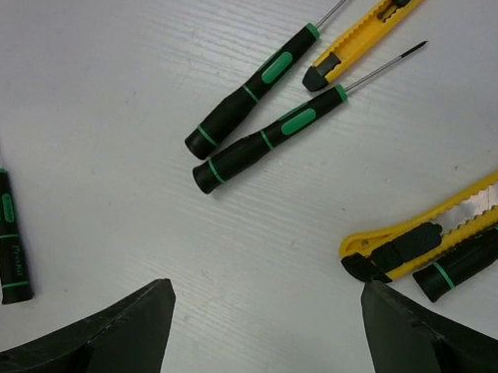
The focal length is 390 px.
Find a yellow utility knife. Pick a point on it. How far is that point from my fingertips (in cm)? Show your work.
Where the fingertips would meet: at (265, 289), depth ≈ 14.9 cm
Yellow utility knife: at (346, 55), depth ≈ 21.2 cm
Ahead = object depth - fingertip depth = 21.2 - 14.9 = 6.3 cm
Right of the fingertips ≈ 4.4 cm
Down from the fingertips ≈ -11.8 cm
Straight-line distance = √(ahead² + right² + down²) = √(6.3² + 4.4² + (-11.8)²) = 14.1 cm
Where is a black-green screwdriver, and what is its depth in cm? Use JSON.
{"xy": [12, 262], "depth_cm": 27.4}
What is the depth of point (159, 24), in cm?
24.5
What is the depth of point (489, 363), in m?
0.068
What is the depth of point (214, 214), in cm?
24.3
